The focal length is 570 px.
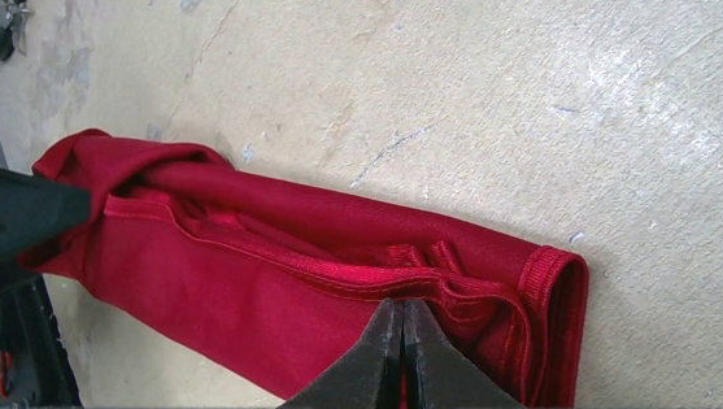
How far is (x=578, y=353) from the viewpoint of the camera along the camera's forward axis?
0.393 ft

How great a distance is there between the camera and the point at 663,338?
0.109 m

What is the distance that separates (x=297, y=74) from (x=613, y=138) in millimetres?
118

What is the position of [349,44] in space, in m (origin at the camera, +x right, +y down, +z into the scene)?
(-0.003, -0.050, 0.185)

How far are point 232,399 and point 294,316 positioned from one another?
0.229ft

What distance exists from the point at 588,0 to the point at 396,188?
0.071m

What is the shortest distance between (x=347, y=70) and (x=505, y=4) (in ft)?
0.193

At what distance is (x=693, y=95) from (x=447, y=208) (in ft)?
0.215

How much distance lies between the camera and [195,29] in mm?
260

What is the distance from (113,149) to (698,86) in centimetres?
22.4

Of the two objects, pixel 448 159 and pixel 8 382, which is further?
pixel 8 382

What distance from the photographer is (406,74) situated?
0.166 m

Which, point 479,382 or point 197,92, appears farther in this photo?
point 197,92

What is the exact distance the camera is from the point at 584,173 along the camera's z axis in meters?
0.124

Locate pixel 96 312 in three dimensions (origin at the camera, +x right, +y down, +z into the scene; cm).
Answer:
(-15.4, 6.3, 33.7)

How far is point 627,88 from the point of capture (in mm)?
119

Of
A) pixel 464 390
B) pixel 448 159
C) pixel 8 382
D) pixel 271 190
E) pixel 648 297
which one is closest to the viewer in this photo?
pixel 464 390

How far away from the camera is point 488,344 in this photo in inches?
5.09

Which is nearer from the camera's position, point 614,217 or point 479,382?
point 479,382

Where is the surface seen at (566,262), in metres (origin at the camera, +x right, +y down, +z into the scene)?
(0.045, 0.013, 0.119)

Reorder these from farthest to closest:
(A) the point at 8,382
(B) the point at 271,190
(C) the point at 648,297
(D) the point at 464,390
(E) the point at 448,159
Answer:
1. (A) the point at 8,382
2. (B) the point at 271,190
3. (E) the point at 448,159
4. (C) the point at 648,297
5. (D) the point at 464,390

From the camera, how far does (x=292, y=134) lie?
204mm

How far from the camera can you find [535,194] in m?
0.133
